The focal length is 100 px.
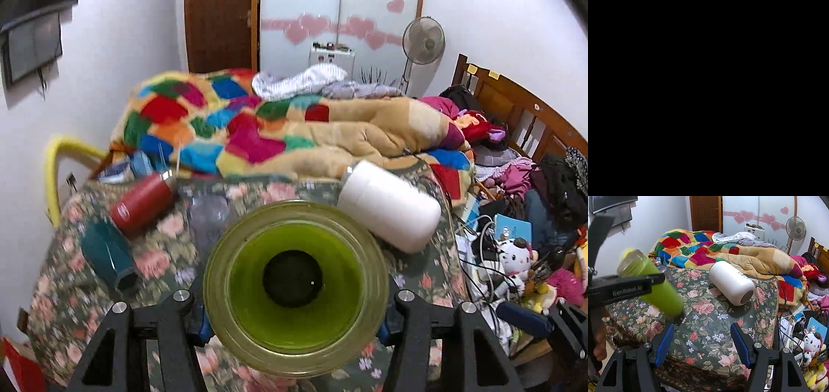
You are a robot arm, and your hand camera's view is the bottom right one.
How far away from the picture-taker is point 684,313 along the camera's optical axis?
0.29 meters

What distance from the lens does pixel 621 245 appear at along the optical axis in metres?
0.90

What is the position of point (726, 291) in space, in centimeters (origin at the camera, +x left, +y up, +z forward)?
(-4.8, 0.7, 27.7)

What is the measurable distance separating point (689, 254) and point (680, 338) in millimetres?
735

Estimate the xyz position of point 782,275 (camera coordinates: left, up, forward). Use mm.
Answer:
(-486, 125, 552)

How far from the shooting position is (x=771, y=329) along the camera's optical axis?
307mm

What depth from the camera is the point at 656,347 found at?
0.07m

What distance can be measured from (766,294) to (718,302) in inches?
8.63

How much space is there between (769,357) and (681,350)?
0.688ft

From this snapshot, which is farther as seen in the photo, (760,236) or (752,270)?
(760,236)

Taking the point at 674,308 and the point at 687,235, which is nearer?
the point at 674,308

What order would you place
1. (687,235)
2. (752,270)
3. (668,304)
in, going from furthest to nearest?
(687,235) → (752,270) → (668,304)

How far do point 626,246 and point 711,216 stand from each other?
2157 millimetres

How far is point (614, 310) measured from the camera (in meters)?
0.30

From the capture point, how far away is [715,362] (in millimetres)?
197

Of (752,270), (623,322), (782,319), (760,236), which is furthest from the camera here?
(760,236)

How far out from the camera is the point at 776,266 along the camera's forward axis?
1.731ft

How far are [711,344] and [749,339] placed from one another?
16.4 centimetres

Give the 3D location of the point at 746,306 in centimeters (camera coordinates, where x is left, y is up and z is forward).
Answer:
(-11.5, -3.5, 29.8)

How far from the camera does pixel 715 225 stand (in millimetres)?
2300

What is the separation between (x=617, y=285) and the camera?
66 mm

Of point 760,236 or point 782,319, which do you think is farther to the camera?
point 760,236

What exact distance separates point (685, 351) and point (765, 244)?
0.85 metres
